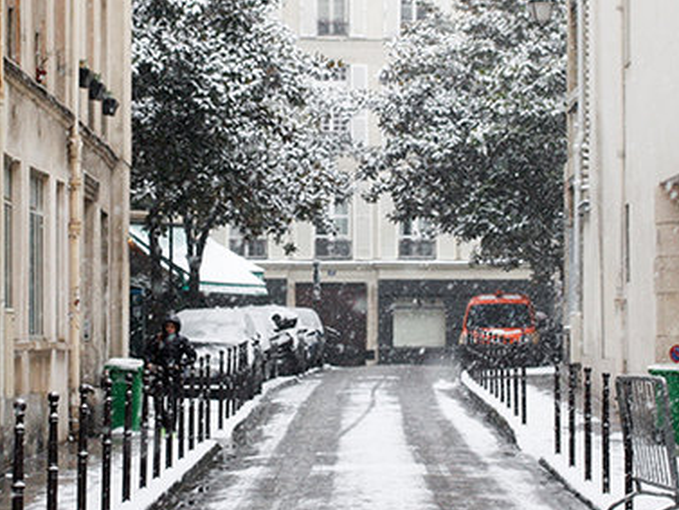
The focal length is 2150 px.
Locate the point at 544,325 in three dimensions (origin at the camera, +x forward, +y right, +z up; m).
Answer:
(57.12, 5.42, -1.85)

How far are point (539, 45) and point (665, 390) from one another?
110 feet

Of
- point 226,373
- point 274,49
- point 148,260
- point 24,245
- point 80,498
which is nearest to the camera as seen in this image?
point 80,498

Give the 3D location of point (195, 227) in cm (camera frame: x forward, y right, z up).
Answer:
(4562, -306, 57)

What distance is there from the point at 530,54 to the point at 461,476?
92.7ft

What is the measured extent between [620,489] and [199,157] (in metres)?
23.3

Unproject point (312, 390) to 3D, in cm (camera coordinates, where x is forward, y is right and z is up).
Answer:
(4126, -52, -258)

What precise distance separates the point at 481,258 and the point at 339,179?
3.89m

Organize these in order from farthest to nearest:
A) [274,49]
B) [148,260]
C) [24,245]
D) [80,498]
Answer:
1. [148,260]
2. [274,49]
3. [24,245]
4. [80,498]

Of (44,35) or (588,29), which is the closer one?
(44,35)

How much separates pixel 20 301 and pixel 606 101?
12489mm

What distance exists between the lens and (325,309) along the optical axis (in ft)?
230

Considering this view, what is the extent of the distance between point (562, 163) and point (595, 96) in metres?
15.2

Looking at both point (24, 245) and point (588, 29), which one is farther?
point (588, 29)

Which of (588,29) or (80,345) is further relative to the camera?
(588,29)

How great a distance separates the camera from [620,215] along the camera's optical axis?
3025cm

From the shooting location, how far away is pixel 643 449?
1494 cm

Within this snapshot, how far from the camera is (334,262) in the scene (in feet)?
229

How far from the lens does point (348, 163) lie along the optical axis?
6980 centimetres

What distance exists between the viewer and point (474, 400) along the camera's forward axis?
116 feet

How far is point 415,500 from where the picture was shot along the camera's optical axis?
17409 millimetres

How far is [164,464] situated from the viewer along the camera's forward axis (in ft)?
67.0

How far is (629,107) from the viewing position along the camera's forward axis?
29515 mm
